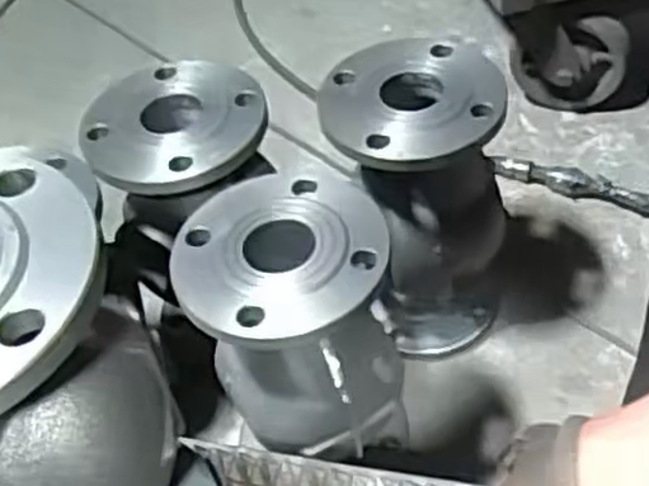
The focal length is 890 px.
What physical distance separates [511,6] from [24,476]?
748 mm

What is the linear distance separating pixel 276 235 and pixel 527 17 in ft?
1.631

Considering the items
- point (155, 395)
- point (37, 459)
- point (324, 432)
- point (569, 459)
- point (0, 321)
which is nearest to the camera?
point (569, 459)

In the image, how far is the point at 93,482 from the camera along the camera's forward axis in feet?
1.386

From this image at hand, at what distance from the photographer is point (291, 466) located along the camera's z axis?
60.3 centimetres

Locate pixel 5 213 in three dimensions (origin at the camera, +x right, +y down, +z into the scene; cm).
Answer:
(-13.8, -1.3, 39.5)

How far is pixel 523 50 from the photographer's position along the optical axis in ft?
3.541

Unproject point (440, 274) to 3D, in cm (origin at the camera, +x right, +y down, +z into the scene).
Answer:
(10.5, 2.9, 80.4)

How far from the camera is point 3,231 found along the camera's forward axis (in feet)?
1.272

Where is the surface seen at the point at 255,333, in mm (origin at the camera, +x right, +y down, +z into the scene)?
(-45, 60, 590)

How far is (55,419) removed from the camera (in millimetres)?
409

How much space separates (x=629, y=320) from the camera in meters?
0.883

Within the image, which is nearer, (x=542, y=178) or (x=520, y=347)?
(x=520, y=347)

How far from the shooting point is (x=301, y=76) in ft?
3.915

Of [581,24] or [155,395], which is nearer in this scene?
[155,395]

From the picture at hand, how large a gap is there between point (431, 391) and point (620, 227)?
301mm

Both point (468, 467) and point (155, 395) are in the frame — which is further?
point (468, 467)

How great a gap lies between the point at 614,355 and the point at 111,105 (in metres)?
0.525

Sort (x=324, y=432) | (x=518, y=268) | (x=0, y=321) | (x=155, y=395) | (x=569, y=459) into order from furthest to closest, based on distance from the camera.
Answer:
(x=518, y=268) → (x=324, y=432) → (x=155, y=395) → (x=0, y=321) → (x=569, y=459)

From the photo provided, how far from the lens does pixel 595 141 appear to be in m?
1.081

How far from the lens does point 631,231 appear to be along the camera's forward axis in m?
0.971

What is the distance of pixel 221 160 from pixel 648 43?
85.7 centimetres

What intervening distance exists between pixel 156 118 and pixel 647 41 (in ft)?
2.796
